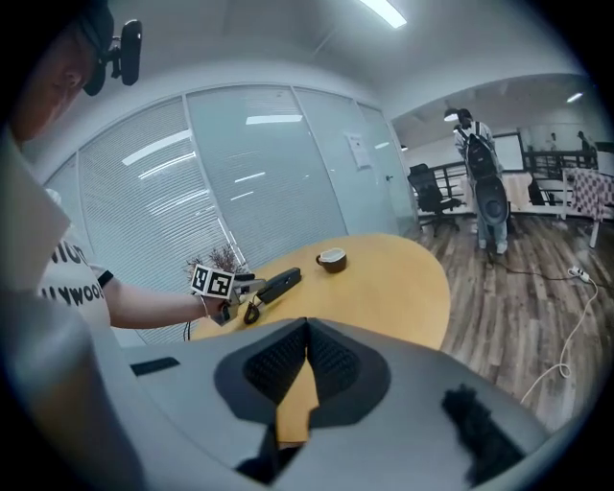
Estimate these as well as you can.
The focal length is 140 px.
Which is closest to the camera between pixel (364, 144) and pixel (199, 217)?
pixel (199, 217)
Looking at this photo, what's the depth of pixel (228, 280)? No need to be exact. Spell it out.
three hundred twenty-three millimetres
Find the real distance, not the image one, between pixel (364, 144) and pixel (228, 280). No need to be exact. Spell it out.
two thousand one hundred ninety-seven millimetres
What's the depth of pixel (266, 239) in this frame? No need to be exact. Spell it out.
one thousand ninety-nine millimetres
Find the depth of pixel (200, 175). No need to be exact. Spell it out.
eight hundred twenty-four millimetres
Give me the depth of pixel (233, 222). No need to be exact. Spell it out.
nine hundred seventy millimetres
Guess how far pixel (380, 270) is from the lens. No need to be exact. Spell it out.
four hundred twenty-seven millimetres
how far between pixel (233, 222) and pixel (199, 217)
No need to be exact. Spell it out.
two hundred forty-five millimetres
